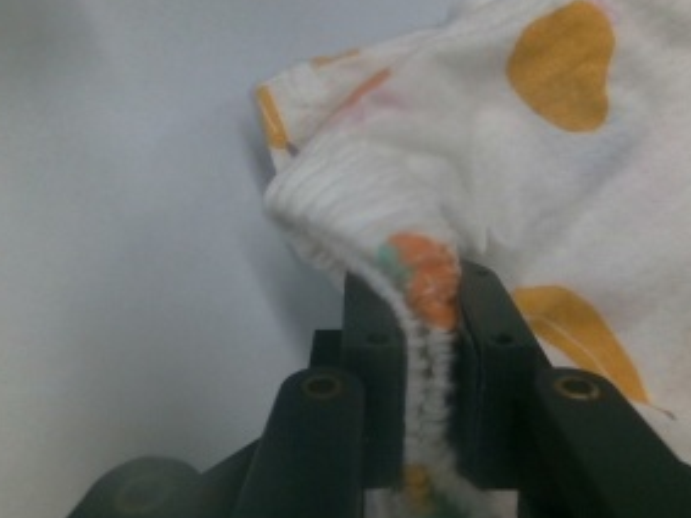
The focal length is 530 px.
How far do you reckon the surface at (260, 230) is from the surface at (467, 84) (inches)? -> 2.2 inches
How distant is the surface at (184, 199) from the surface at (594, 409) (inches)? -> 4.0 inches
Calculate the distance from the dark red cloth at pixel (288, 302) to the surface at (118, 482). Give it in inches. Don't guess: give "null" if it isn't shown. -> null
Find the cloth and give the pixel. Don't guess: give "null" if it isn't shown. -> (633, 186)
